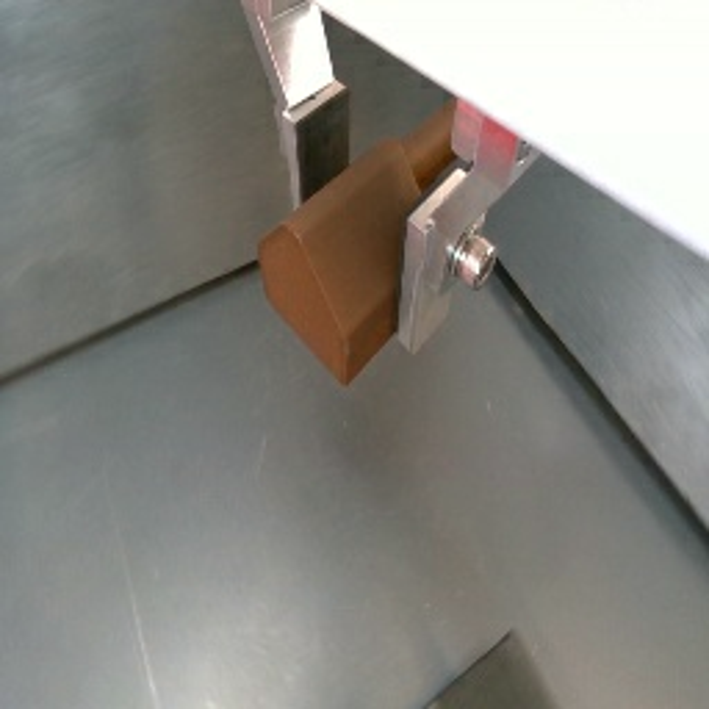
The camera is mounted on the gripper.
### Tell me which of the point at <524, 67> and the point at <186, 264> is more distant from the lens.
point at <186, 264>

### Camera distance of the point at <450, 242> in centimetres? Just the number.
11.1

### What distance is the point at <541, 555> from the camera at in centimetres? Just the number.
21.1

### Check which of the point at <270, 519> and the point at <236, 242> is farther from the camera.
point at <236, 242>

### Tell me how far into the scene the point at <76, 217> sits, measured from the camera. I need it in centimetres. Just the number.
23.4

